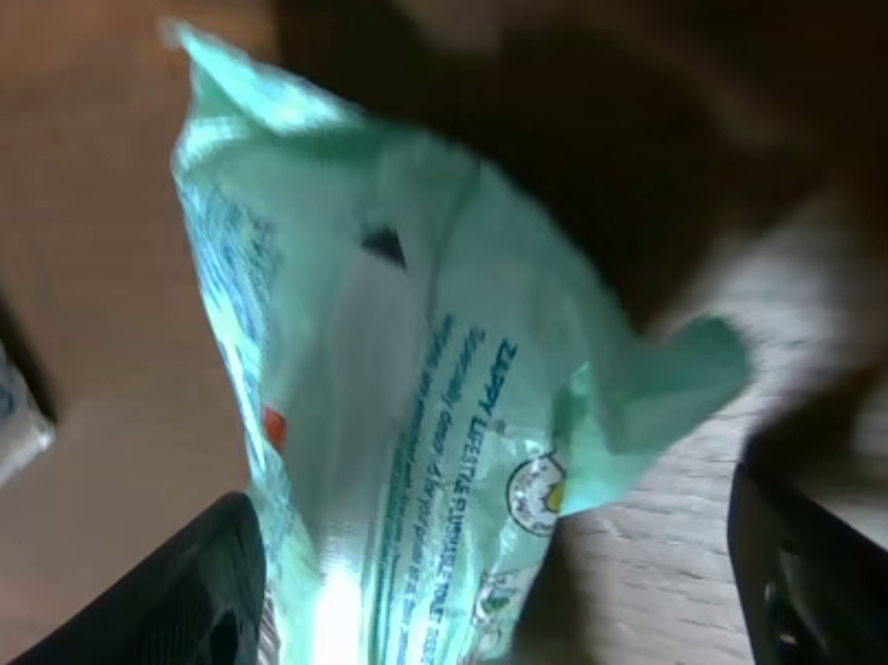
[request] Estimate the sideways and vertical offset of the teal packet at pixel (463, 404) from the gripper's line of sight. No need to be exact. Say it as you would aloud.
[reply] Zero inches to the left, then one inch up
